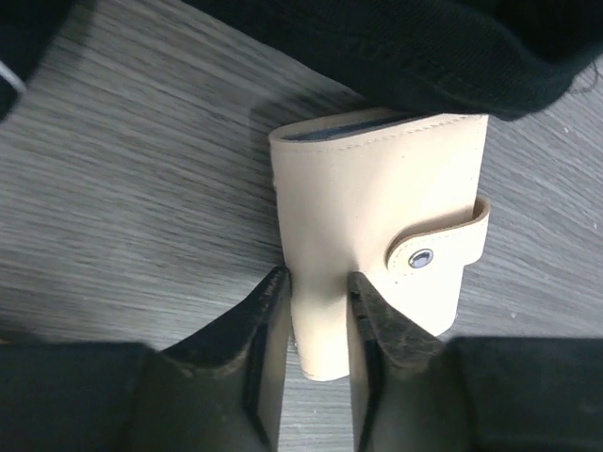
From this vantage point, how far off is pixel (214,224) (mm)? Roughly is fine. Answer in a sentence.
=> In camera coordinates, pixel (214,224) has a depth of 135 mm.
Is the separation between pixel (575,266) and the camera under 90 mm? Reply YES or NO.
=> NO
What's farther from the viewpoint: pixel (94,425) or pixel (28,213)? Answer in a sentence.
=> Comparing pixel (28,213) and pixel (94,425), the more distant object is pixel (28,213).
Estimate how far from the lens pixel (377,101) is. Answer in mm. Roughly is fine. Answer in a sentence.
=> Pixel (377,101) sits 120 mm from the camera.
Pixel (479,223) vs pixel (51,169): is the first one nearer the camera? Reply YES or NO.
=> NO
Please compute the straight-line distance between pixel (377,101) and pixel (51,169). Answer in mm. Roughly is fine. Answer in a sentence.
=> As the crow flies, pixel (377,101) to pixel (51,169) is 92 mm.
